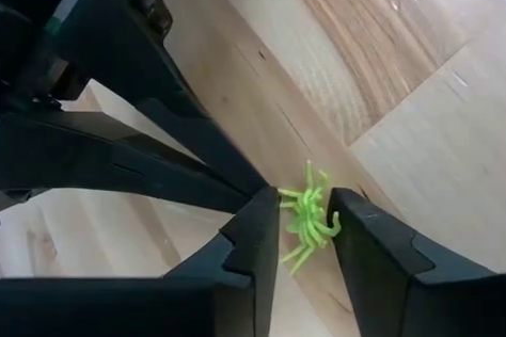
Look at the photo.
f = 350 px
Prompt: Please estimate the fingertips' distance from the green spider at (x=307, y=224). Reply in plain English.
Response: Right now, the green spider at (x=307, y=224) is 5 millimeters from the gripper tips.

